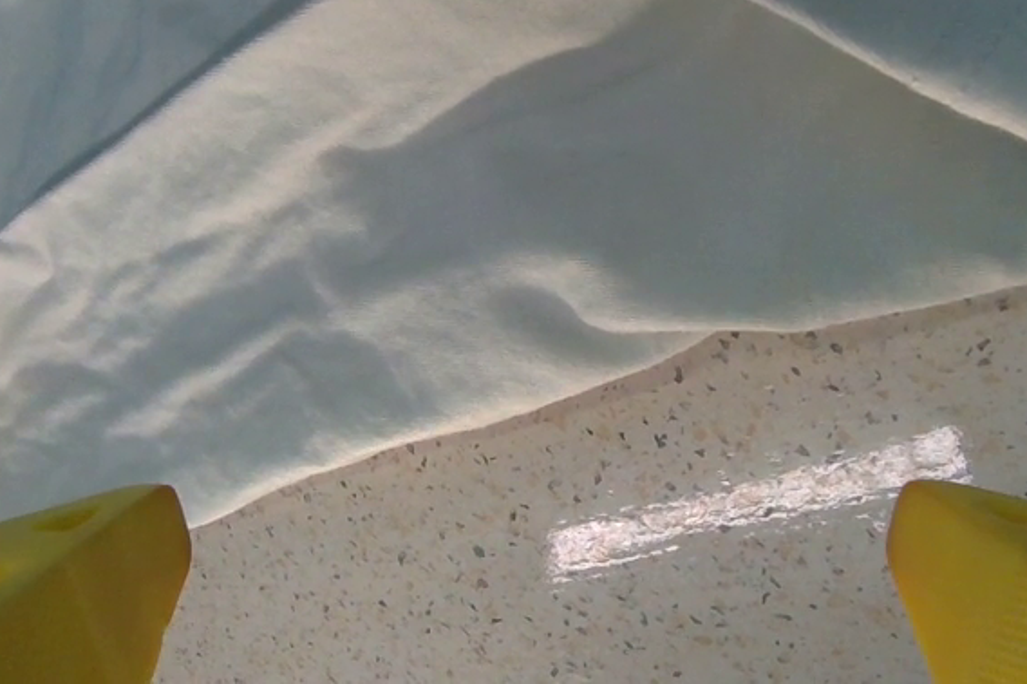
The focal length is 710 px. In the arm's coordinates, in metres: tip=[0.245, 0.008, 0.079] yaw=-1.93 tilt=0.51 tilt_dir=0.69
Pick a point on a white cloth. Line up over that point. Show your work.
White cloth: at (505, 109)
Where the gripper would land: (658, 374)
Error right in the picture ≈ -0.039 m
Error up in the picture ≈ 0.053 m
Picture right, in the arm's axes = (cos(yaw), sin(yaw)) = (cos(-1.93), sin(-1.93)) = (-0.352, -0.936)
Picture up, in the arm's axes = (-sin(yaw), cos(yaw)) = (0.936, -0.352)
Move = error right × picture right + error up × picture up = -0.039 × (-0.352, -0.936) + 0.053 × (0.936, -0.352) = (0.063, 0.018) m
New position = tip + move = (0.245, 0.008) + (0.063, 0.018) = (0.308, 0.026) m
Distance to move = √(0.063² + 0.018²) = 0.066 m
Lined up to begin with (within 0.02 m)? 0.066 ≥ 0.02, so no
